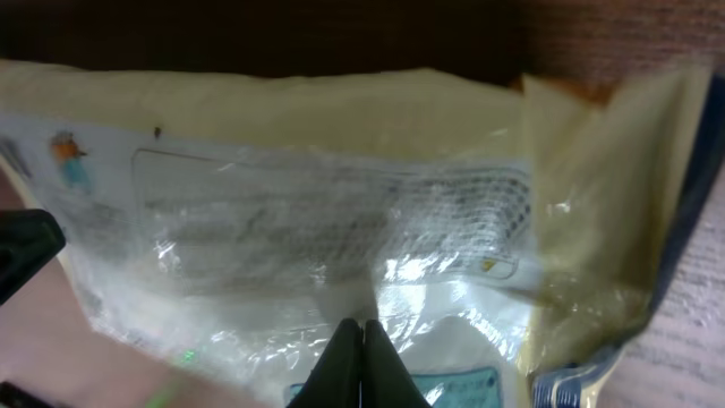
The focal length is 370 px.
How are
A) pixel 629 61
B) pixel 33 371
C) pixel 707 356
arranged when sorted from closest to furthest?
pixel 629 61 → pixel 707 356 → pixel 33 371

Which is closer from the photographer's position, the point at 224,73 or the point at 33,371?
the point at 224,73

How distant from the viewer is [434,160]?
0.081 meters

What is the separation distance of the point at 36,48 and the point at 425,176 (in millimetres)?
152

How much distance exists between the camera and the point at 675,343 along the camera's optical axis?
0.310 ft

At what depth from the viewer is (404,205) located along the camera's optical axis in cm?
8.8

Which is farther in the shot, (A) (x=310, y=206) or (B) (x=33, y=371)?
(B) (x=33, y=371)

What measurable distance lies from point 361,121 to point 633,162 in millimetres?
59

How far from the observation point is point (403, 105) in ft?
0.261

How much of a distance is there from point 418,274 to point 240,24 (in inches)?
3.24

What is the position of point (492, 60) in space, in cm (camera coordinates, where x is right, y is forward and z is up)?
(2.9, 8.0, 3.1)

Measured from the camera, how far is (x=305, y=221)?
98 mm

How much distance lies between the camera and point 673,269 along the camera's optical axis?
8.6 cm

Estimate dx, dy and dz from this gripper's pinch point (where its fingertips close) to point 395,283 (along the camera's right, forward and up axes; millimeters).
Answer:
(10, 6, 13)

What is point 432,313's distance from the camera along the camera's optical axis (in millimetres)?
103

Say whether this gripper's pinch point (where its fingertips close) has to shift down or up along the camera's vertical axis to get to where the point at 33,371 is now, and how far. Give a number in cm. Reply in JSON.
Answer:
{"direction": "down", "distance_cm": 14.0}

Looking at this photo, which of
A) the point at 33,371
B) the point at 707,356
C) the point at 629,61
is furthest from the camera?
the point at 33,371

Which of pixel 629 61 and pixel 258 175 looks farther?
pixel 258 175

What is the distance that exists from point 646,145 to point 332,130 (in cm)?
6.7

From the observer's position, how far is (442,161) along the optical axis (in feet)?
0.263

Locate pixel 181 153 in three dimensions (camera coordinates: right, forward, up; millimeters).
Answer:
(-50, 102, 14)

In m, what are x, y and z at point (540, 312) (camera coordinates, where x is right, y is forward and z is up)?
(0.050, 0.101, -0.030)

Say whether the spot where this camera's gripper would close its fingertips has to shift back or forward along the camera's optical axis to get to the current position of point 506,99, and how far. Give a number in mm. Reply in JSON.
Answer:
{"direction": "back", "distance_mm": 20}

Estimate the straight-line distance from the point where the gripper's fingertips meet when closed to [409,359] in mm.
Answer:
25

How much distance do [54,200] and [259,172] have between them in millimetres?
91

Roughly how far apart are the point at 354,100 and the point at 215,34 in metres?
0.051

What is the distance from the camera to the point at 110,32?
118 mm
